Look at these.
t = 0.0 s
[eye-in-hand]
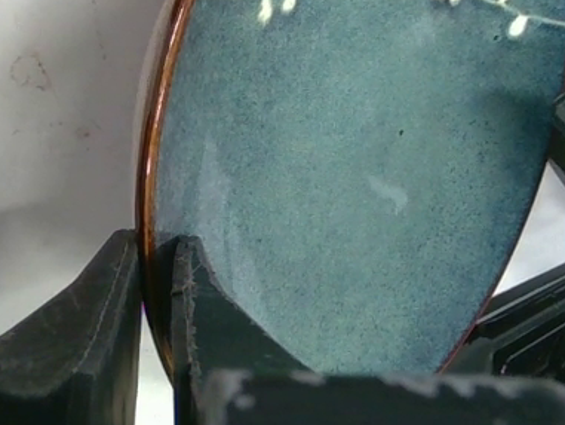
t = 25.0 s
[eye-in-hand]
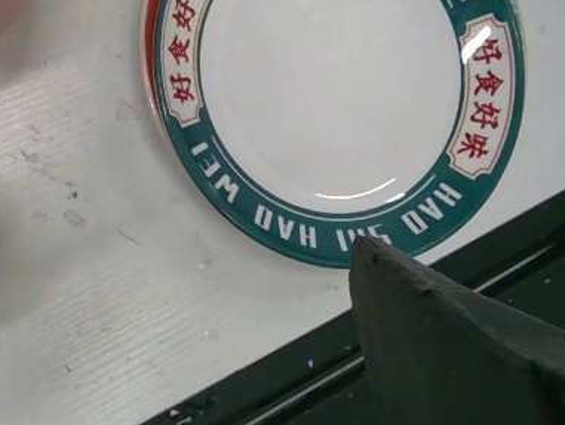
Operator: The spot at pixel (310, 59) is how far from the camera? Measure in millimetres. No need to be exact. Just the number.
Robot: 336
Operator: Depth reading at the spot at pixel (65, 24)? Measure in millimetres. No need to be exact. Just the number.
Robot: 302
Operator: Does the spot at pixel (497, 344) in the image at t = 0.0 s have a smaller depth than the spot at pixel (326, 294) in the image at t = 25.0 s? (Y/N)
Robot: N
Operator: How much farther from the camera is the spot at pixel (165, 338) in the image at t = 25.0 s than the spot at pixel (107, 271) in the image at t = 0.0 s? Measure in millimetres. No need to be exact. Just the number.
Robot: 215
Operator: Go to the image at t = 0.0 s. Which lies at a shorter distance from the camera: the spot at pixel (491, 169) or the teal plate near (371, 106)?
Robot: teal plate near (371, 106)
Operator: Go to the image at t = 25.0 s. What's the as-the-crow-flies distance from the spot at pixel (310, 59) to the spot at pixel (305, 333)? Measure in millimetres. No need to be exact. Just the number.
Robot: 147
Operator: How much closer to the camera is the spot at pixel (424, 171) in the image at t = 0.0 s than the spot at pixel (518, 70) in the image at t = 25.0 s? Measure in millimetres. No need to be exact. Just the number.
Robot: 110
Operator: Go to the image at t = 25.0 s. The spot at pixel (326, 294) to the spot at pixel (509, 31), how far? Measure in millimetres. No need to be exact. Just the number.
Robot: 171
